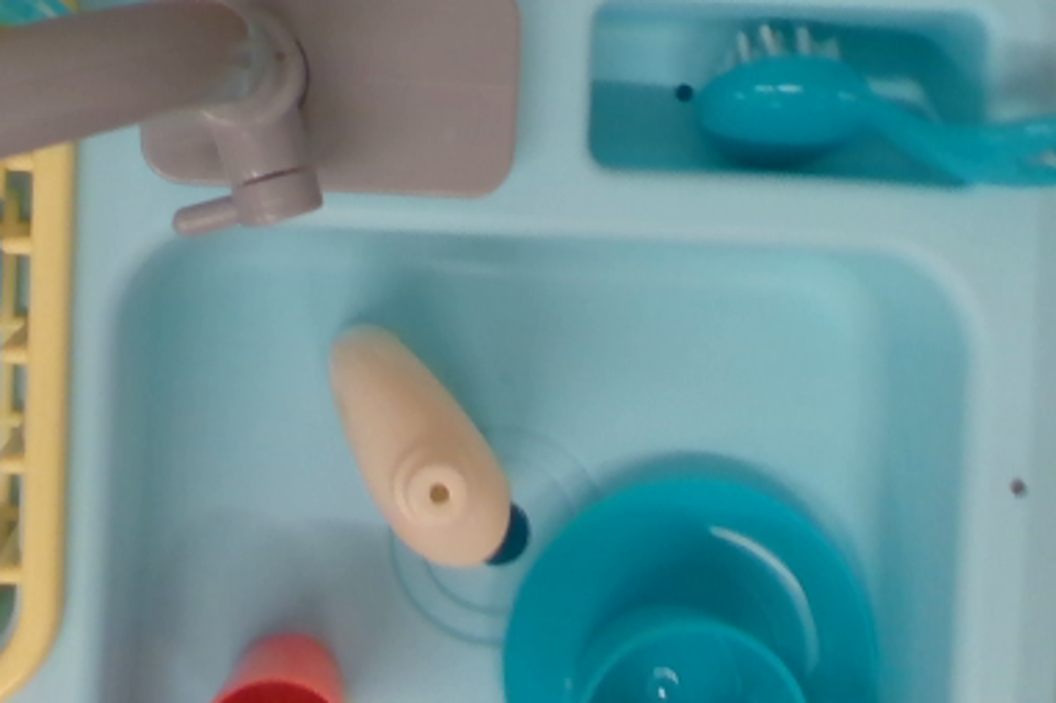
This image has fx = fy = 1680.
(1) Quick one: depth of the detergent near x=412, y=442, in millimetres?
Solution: 365 millimetres
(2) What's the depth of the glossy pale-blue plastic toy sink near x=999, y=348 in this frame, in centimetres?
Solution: 39.0 centimetres
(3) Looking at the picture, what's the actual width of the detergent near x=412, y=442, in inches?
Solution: 1.1 inches
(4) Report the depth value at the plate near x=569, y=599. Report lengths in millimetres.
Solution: 435 millimetres
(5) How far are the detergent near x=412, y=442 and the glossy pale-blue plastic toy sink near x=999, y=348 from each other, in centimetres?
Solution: 13.9 centimetres
